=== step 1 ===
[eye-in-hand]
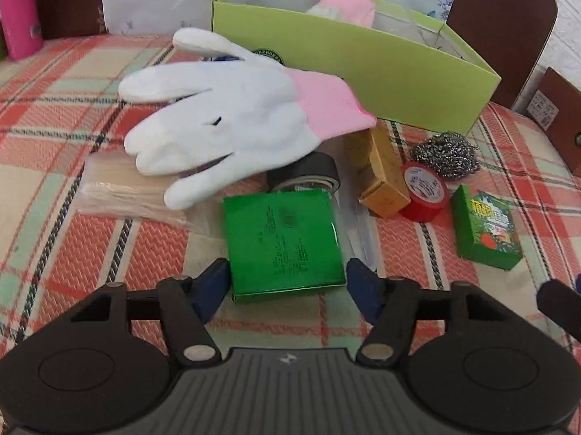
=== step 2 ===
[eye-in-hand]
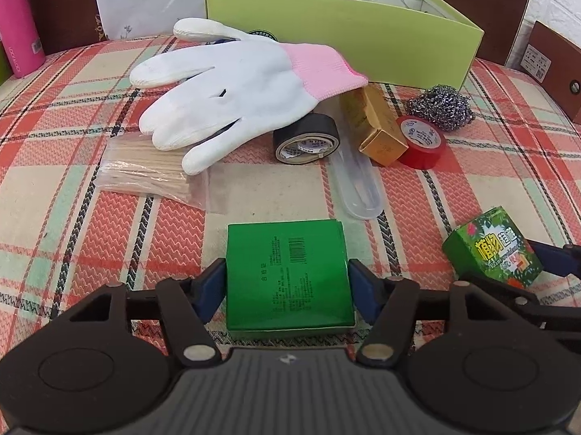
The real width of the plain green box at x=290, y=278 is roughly 56 mm.
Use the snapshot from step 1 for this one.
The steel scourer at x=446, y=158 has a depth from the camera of 222 mm.
